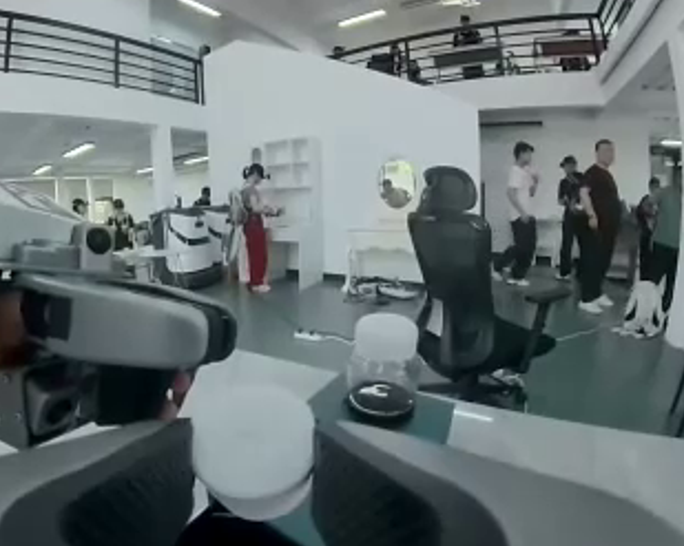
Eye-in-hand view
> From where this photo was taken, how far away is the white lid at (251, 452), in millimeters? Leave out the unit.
99
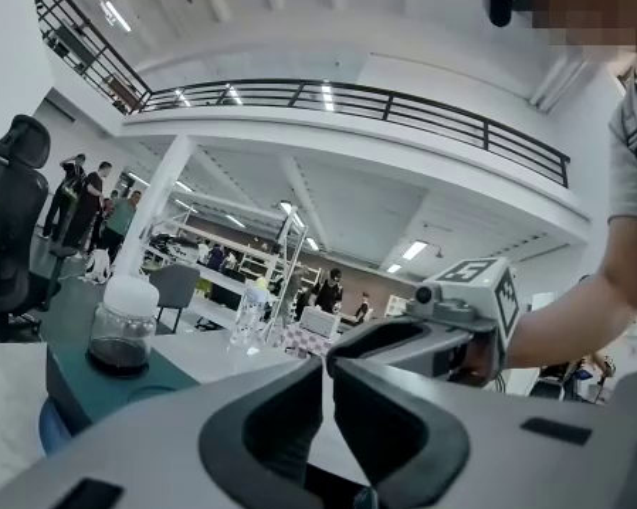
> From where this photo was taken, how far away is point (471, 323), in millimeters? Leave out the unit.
149
